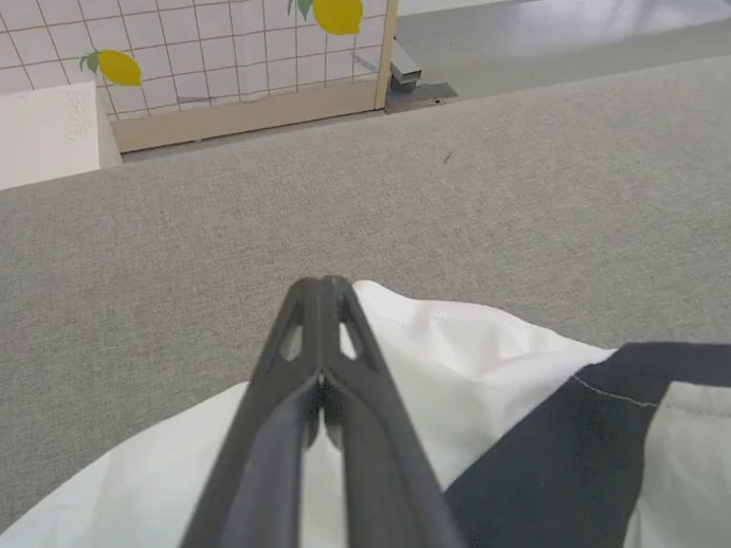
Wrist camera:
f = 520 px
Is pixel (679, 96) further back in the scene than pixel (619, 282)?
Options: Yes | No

Yes

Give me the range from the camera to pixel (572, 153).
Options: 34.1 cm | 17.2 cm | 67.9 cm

34.1 cm

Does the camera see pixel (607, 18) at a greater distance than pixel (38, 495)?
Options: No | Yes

Yes

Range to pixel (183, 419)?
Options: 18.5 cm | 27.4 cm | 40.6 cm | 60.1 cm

18.5 cm

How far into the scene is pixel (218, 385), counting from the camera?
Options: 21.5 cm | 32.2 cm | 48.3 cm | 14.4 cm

21.5 cm

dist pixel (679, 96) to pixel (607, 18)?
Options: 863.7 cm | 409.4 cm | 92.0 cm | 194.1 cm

92.0 cm

